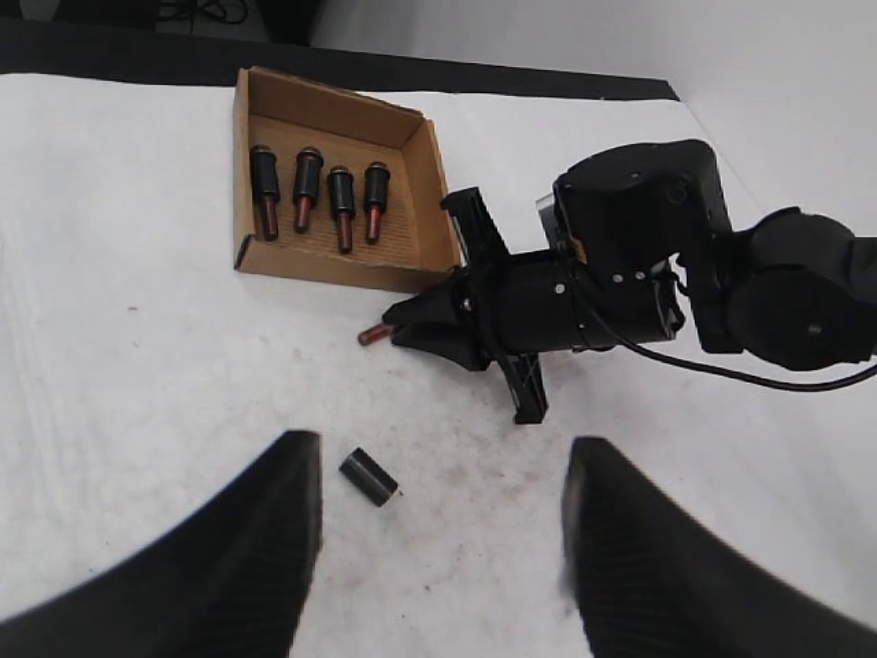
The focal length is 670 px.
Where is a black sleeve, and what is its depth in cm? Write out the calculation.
Pixel: (369, 477)
Endpoints: (347, 455), (390, 498)
Apparent span = sqrt((390 - 347)**2 + (498 - 455)**2) = 61 px
Physical span ~ 3.5 cm
Depth = focal length * physical span / apparent span = 670 * 3.5 / 61 = 38.4 cm
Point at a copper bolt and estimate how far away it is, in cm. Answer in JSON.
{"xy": [372, 335], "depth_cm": 45.9}
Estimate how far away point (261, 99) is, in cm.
51.1
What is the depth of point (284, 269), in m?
0.449
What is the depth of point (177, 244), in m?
0.437
